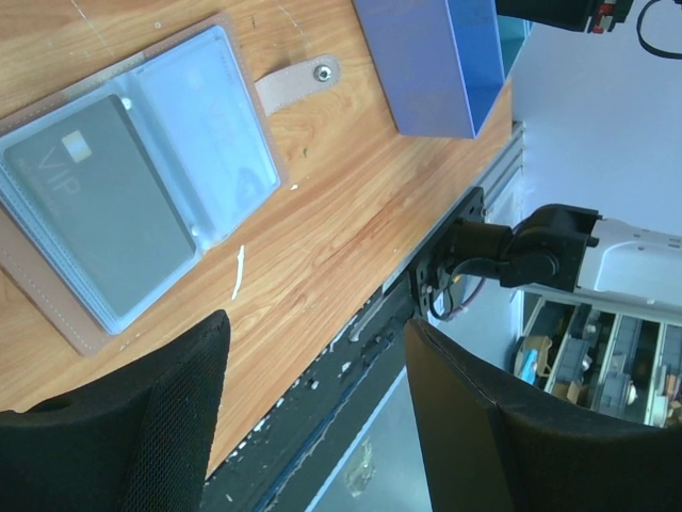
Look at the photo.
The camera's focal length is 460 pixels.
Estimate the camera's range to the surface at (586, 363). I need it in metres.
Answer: Around 3.806 metres
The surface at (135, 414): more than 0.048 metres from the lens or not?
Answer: Yep
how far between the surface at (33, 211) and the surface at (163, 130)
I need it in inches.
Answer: Around 2.7 inches
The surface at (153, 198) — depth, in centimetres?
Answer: Around 21.4 centimetres
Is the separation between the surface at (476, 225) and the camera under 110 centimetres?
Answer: Yep
